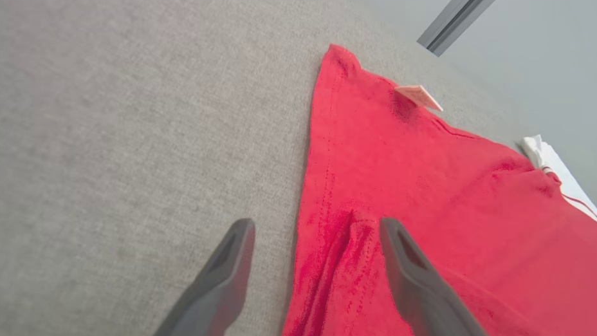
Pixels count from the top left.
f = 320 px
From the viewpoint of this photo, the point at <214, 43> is 19.0 cm away.
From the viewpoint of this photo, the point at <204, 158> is 14.7 cm away.
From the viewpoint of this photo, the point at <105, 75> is 14.8 cm away.
